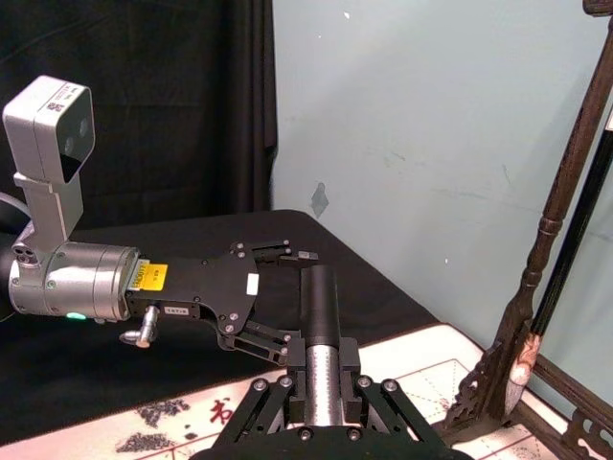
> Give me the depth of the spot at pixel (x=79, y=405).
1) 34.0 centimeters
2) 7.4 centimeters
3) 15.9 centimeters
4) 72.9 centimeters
1
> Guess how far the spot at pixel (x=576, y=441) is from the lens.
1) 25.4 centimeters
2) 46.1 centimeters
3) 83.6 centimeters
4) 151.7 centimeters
1
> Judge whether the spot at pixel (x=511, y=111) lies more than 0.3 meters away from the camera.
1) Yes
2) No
1
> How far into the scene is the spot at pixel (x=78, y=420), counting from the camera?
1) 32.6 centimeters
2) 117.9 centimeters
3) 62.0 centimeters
1
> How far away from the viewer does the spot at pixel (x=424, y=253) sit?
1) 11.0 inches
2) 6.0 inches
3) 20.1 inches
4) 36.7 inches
3
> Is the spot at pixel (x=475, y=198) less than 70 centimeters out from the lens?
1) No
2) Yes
2
